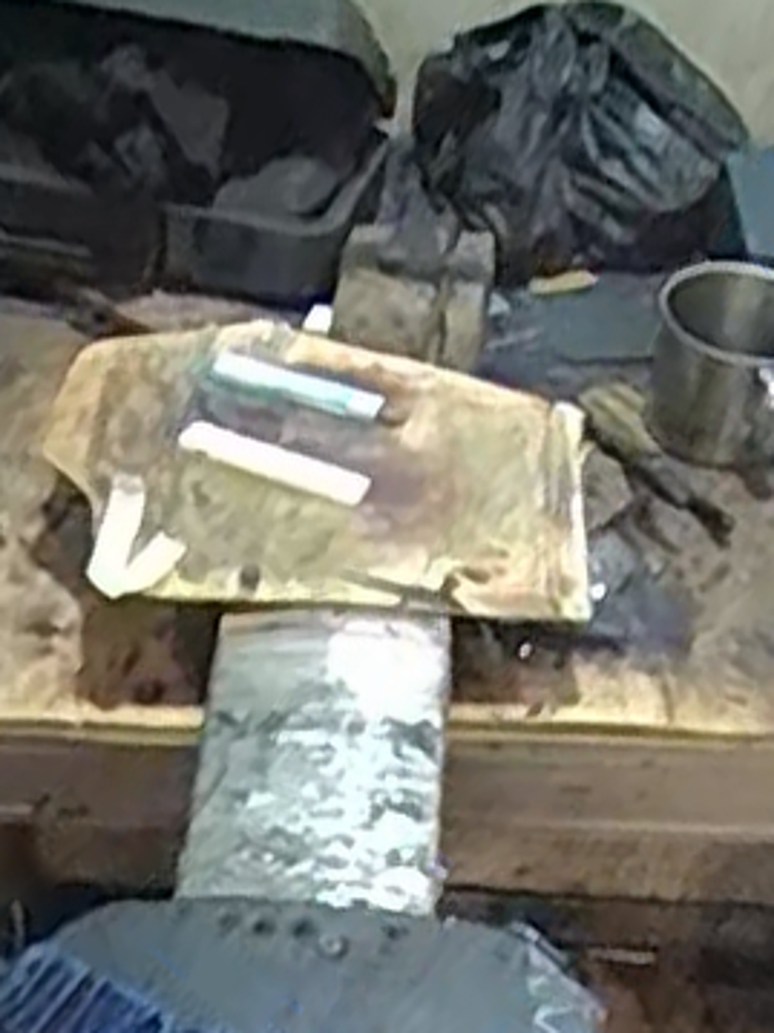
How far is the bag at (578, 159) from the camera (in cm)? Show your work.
Opposite edges: (411, 136), (748, 136)
Actual size: about 19.1 cm
Size in pixels = 748 - 411 = 337 px
Focal length: about 1810 px
Depth = focal length * actual size / size in pixels = 1810 * 19.1 / 337 = 102.6 cm
